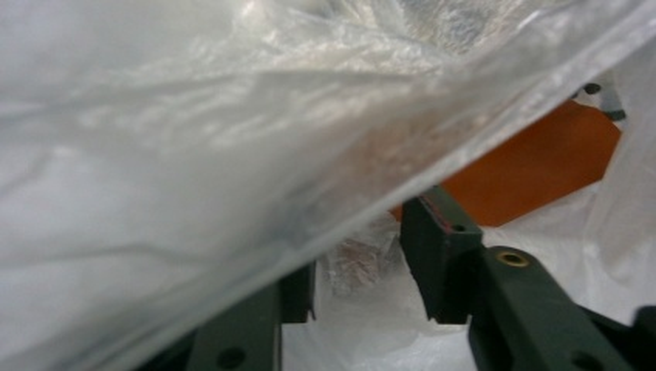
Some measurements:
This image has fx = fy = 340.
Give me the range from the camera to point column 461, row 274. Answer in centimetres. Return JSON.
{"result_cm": 7.2}
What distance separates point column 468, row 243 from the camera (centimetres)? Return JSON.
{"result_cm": 7.1}
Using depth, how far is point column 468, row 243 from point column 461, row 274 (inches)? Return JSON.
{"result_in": 0.3}
